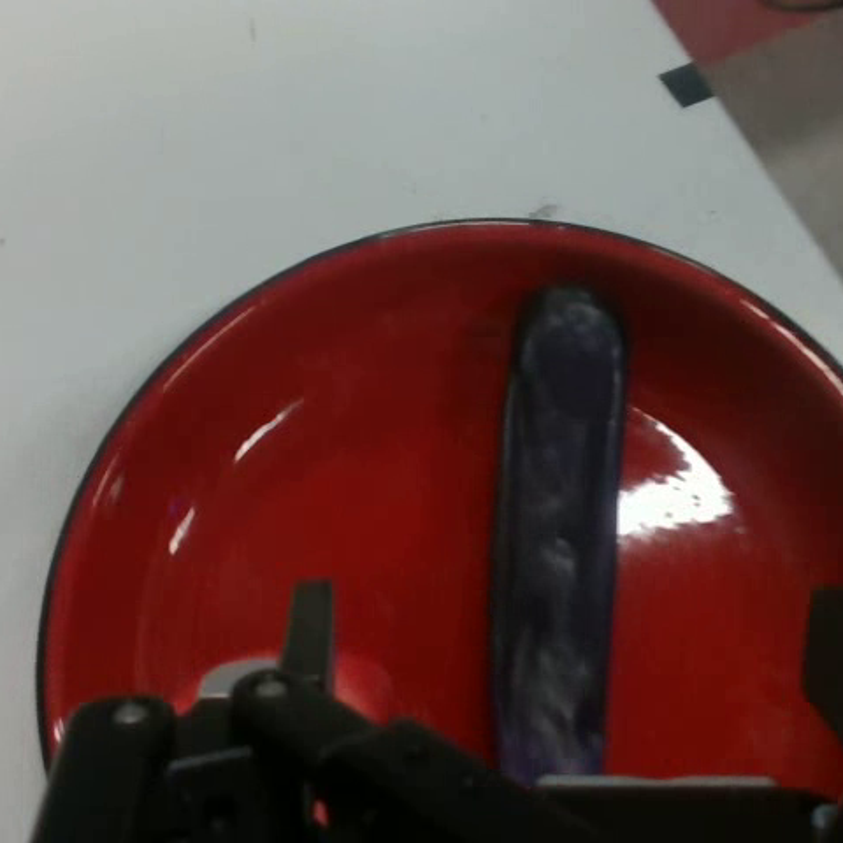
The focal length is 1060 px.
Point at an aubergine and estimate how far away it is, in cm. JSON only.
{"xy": [554, 525], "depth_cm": 30.0}
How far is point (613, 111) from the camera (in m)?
0.400
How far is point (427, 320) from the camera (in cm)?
36.2
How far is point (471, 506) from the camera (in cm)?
34.1
